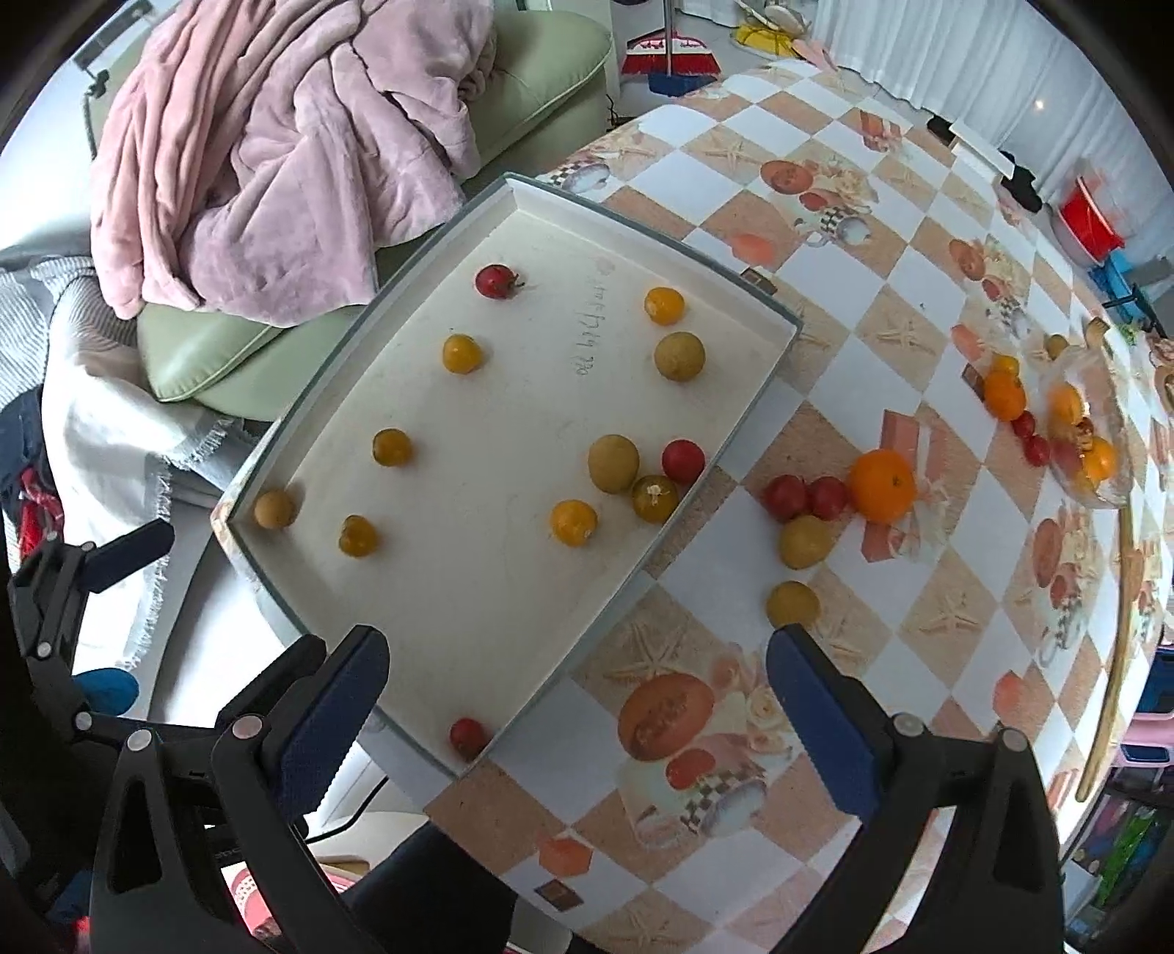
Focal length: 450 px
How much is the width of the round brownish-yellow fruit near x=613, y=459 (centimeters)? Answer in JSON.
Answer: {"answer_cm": 2.4}
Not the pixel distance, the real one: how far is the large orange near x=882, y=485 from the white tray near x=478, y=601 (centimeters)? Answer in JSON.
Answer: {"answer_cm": 21.6}
